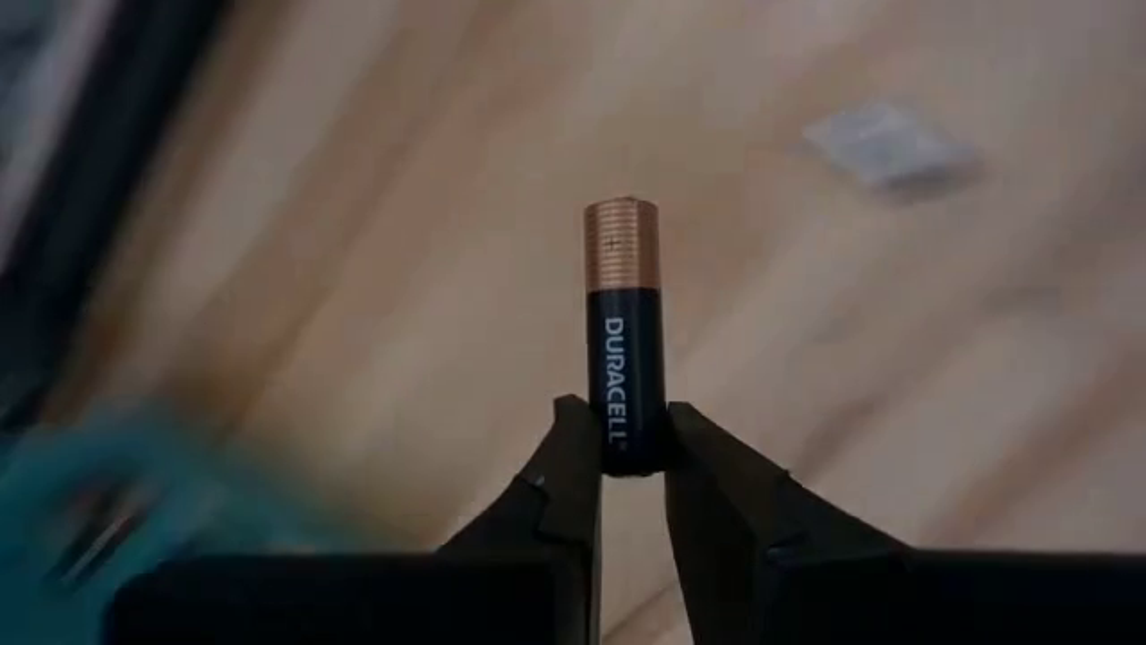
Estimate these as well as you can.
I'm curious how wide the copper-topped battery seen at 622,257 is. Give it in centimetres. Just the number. 1.3
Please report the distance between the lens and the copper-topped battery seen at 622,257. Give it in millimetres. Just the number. 99
